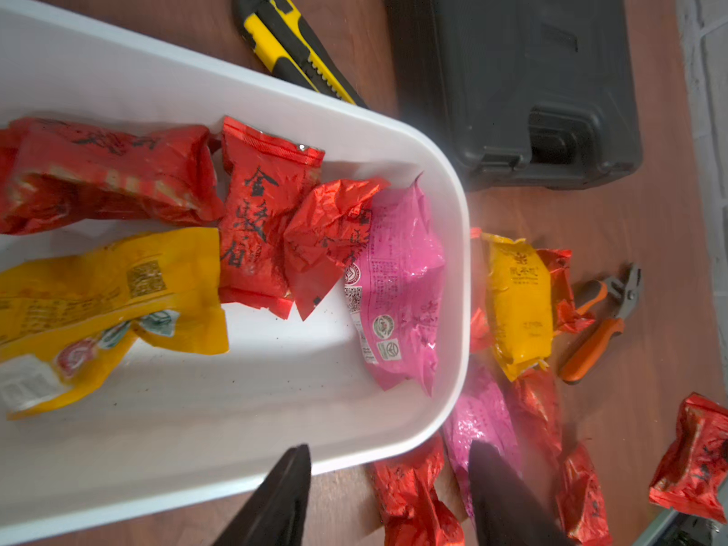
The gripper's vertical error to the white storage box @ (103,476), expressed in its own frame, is 1.1 inches down.
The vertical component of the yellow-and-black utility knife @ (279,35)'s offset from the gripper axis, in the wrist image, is 5.1 inches up.
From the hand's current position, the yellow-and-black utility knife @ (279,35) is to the left.
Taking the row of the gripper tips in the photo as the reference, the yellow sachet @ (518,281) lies above it.
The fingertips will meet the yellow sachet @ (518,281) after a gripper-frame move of 4.0 inches to the right, 1.0 inches down and 6.2 inches forward.
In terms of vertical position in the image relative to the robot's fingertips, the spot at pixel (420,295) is further up.
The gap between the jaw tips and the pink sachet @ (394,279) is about 4.1 inches.
